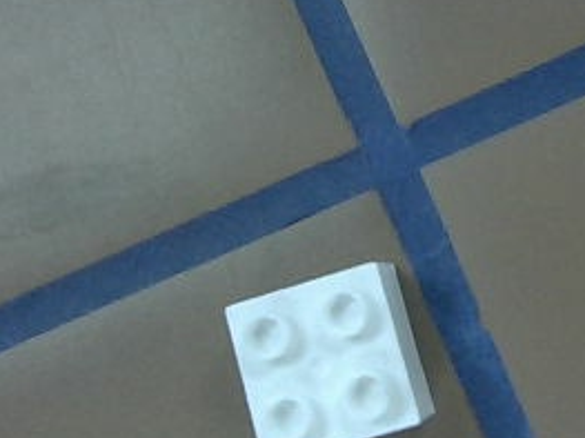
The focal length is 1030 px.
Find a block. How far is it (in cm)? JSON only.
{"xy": [325, 347], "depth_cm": 19.7}
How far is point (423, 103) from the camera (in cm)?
22.2
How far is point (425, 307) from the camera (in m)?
0.215
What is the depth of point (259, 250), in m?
0.223
